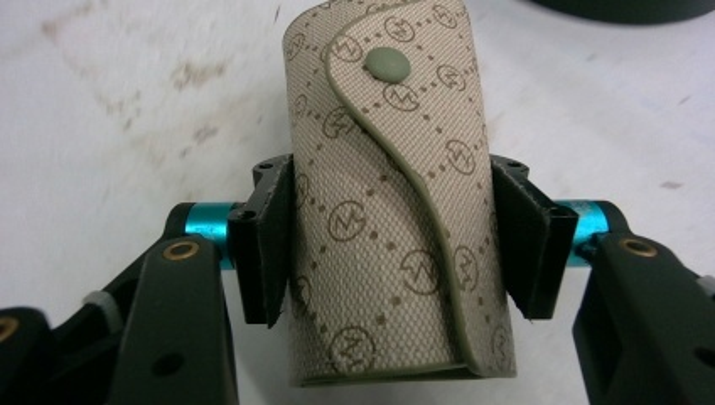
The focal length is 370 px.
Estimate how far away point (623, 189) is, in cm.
12.6
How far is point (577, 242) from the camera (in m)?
0.079
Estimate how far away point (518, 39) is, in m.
0.157
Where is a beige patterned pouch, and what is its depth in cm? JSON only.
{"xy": [398, 316], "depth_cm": 6.9}
